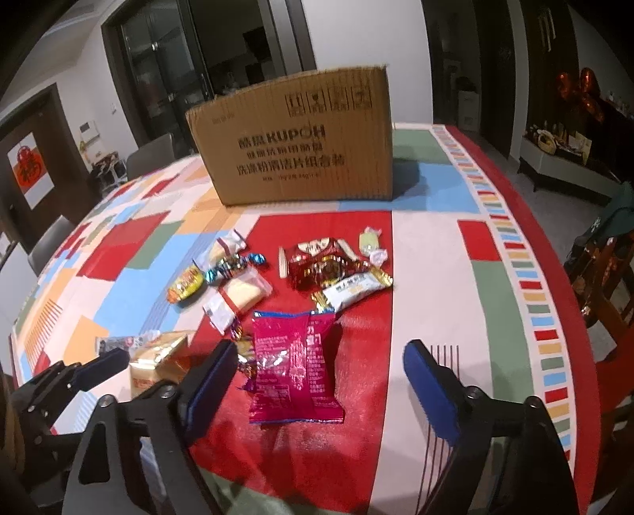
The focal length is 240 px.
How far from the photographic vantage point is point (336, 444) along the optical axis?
116mm

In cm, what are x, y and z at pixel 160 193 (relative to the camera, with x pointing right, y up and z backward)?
(-38.8, 19.2, -48.0)

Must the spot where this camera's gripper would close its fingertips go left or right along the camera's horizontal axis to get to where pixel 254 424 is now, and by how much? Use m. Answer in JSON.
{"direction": "left", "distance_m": 0.043}

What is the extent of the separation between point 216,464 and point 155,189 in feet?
2.176

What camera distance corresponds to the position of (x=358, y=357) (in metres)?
0.153

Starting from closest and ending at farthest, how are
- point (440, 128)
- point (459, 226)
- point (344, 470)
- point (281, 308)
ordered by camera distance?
point (344, 470)
point (281, 308)
point (459, 226)
point (440, 128)

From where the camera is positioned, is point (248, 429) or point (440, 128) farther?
point (440, 128)

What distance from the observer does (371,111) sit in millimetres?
185

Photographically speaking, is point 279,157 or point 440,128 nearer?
point 279,157

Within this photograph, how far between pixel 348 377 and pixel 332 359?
17mm

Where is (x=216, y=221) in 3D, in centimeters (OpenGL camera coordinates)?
(-14.1, 7.0, -30.7)

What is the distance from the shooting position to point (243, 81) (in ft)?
9.242

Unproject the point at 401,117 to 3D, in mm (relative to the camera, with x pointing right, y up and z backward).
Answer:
(439, 846, -1078)

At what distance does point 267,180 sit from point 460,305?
9.68 inches

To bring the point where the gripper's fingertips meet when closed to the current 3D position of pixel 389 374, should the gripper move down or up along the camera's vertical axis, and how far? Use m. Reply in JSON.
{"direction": "down", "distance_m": 0.027}

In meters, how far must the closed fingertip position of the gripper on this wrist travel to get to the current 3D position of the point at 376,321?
0.056

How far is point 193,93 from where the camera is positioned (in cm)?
118.3

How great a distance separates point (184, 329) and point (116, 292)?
6.90 inches

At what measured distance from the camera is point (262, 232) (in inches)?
10.47

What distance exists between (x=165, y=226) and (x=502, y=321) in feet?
1.481

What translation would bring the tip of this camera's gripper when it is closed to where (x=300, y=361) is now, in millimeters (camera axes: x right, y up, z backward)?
(-12, -13, -1)

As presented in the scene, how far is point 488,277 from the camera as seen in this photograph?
0.171 metres

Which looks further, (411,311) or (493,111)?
(493,111)

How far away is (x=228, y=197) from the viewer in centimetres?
31.2

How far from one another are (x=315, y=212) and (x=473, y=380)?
0.229m

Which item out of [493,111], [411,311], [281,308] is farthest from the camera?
[493,111]

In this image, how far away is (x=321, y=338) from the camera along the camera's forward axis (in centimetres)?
13.9
